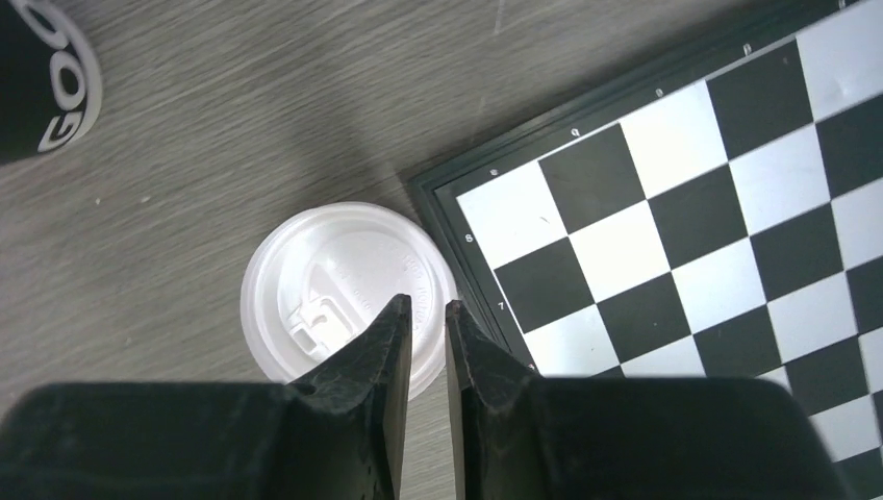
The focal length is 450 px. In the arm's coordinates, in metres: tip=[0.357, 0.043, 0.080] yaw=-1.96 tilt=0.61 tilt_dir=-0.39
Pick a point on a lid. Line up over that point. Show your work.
Lid: at (348, 255)
Spot straight below the gripper: (428, 268)
Error right in the picture ≈ -0.036 m
Error up in the picture ≈ 0.005 m
Picture right, in the arm's axes = (cos(yaw), sin(yaw)) = (cos(-1.96), sin(-1.96)) = (-0.379, -0.925)
Picture up, in the arm's axes = (-sin(yaw), cos(yaw)) = (0.925, -0.379)
Move = error right × picture right + error up × picture up = -0.036 × (-0.379, -0.925) + 0.005 × (0.925, -0.379) = (0.018, 0.031) m
Target = tip + move = (0.357, 0.043) + (0.018, 0.031) = (0.375, 0.074) m
Distance to move = √(0.018² + 0.031²) = 0.036 m
Lined up already (within 0.02 m)? 0.036 ≥ 0.02, so no
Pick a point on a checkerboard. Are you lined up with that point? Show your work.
Checkerboard: at (679, 239)
Spot straight below the gripper: (428, 268)
Error right in the picture ≈ 0.108 m
Error up in the picture ≈ 0.013 m
Picture right, in the arm's axes = (cos(yaw), sin(yaw)) = (cos(-1.96), sin(-1.96)) = (-0.379, -0.925)
Picture up, in the arm's axes = (-sin(yaw), cos(yaw)) = (0.925, -0.379)
Move = error right × picture right + error up × picture up = 0.108 × (-0.379, -0.925) + 0.013 × (0.925, -0.379) = (-0.029, -0.105) m
Target = tip + move = (0.357, 0.043) + (-0.029, -0.105) = (0.328, -0.062) m
Distance to move = √((-0.029)² + (-0.105)²) = 0.109 m
Lined up (within 0.02 m)? 0.109 ≥ 0.02, so no
